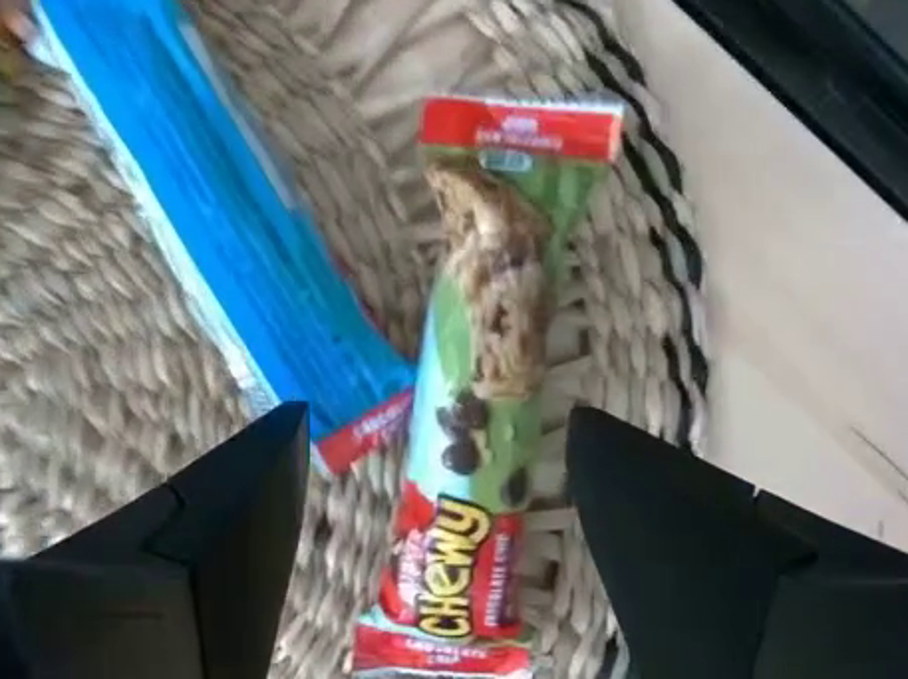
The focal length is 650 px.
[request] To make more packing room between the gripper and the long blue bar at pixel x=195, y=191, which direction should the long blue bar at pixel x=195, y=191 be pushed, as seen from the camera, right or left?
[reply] left
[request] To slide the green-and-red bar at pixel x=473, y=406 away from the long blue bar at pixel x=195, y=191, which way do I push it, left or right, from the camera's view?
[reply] right
